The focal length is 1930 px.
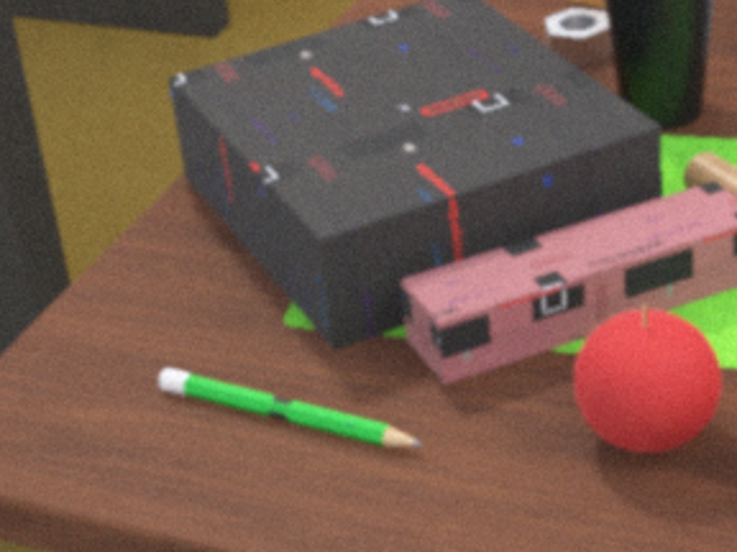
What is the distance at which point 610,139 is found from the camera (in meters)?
1.005

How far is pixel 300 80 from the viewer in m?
1.099

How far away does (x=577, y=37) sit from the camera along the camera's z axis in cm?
121.6

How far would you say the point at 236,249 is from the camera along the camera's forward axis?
108.2 centimetres

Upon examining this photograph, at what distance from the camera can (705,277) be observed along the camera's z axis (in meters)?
0.985

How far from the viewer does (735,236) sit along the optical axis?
38.60 inches

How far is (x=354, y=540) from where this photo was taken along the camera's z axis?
2.828ft
